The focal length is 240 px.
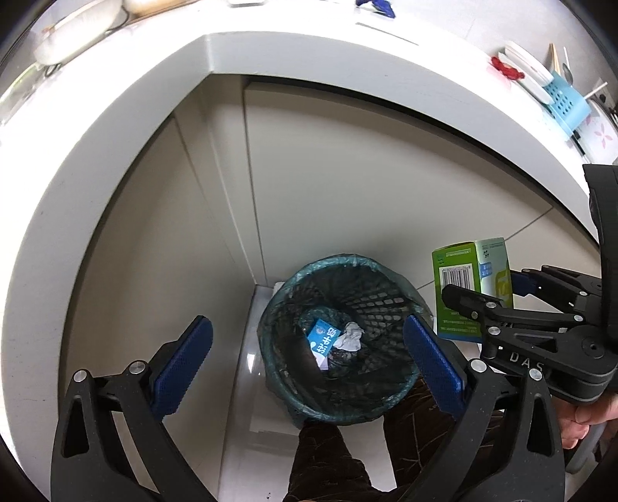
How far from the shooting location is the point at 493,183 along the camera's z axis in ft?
0.637

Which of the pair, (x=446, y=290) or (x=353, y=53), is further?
(x=446, y=290)

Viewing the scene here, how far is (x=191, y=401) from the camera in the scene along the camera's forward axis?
0.281 m

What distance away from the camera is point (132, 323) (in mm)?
143

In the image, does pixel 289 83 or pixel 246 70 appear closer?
pixel 246 70

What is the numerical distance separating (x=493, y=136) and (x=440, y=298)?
0.469 feet

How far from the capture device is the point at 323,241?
0.403 metres

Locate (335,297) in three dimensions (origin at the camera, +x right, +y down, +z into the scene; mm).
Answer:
(63, 98, 532)

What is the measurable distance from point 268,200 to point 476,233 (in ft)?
0.998

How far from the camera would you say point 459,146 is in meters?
0.171

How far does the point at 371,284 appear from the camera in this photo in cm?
43.1

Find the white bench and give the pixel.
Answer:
(116, 127)

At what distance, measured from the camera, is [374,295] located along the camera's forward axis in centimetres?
45.7

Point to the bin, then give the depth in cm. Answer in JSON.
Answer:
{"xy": [340, 340], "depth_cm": 55.7}

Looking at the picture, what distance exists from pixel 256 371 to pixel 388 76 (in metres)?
0.823

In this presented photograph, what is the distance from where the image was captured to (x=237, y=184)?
0.962ft

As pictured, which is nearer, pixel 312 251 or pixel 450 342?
pixel 450 342

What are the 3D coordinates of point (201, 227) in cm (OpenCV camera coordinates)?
(-12.5, -3.1, 26.2)

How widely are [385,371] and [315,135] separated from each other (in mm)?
428
